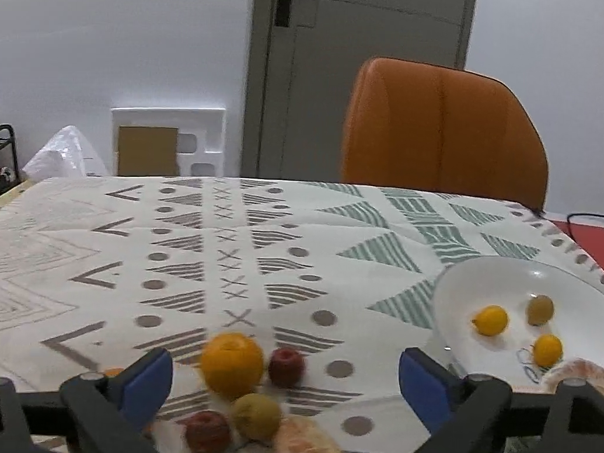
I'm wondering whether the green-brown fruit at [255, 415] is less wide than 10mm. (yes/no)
no
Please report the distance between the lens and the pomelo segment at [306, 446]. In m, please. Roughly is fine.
~0.20m
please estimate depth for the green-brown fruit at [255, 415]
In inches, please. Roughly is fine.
~9in
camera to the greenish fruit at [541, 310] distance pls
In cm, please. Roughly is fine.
~32cm
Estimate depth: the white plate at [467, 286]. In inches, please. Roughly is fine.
~13in
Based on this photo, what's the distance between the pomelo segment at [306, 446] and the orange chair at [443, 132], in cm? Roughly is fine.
~75cm
